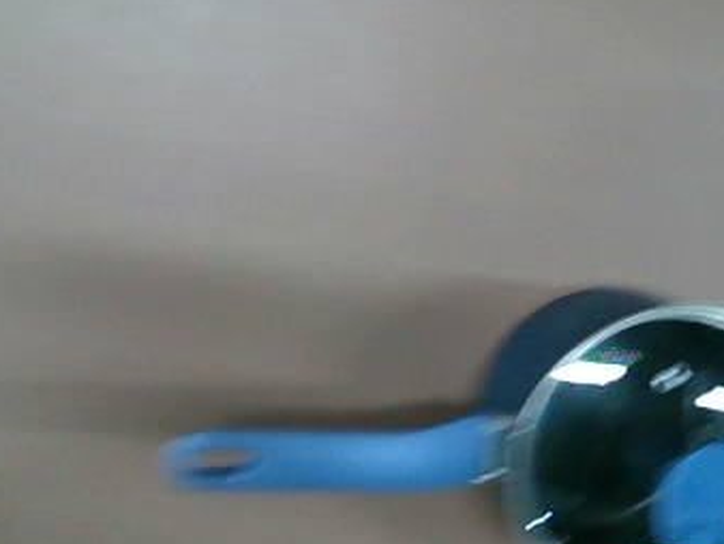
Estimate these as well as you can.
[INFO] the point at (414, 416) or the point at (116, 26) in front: the point at (116, 26)
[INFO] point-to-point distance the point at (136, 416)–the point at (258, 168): 16.1 centimetres
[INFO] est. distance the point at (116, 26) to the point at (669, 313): 32.3 centimetres
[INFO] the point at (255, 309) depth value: 47.7 centimetres
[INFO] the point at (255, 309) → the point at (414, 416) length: 11.7 centimetres
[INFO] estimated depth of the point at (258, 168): 46.3 centimetres
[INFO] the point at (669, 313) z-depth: 42.7 centimetres
